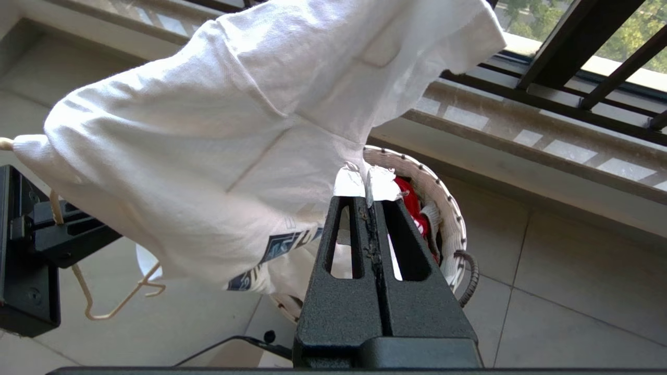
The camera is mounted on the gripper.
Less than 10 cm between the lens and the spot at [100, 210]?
No
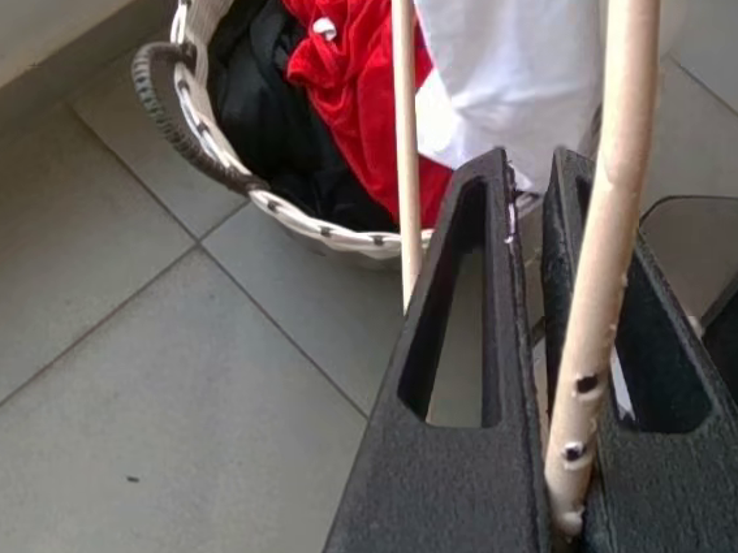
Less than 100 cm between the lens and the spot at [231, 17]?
Yes
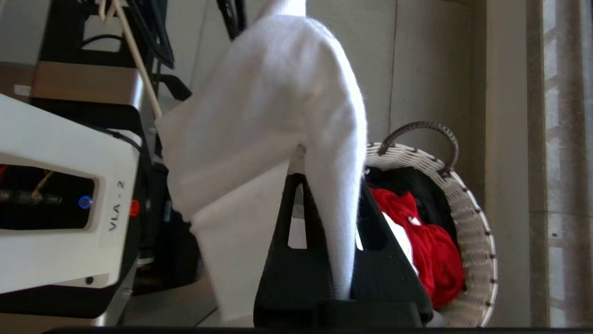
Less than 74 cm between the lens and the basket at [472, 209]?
Yes
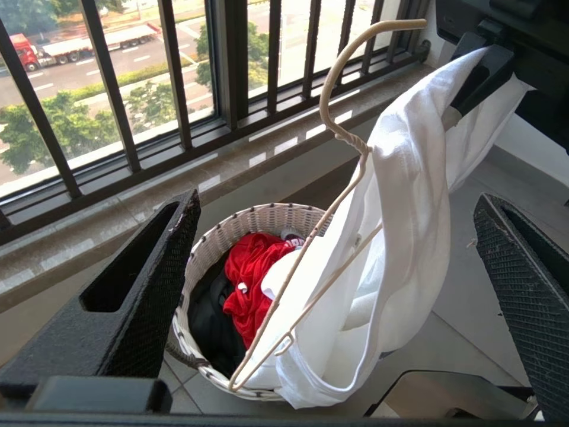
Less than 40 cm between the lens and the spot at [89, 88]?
No
